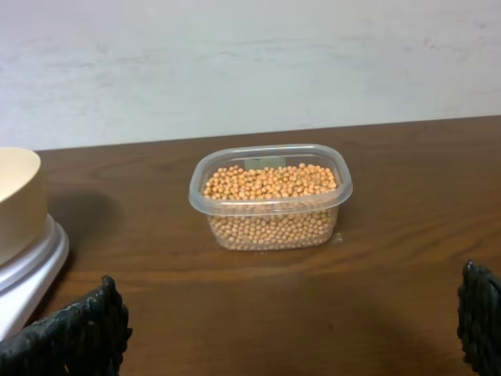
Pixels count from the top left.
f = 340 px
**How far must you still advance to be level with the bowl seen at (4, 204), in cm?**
16.4 cm

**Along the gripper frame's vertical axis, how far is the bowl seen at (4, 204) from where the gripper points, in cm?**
5.3 cm down

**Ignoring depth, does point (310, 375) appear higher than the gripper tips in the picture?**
No

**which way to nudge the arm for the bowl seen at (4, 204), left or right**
Left

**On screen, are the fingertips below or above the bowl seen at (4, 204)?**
Below

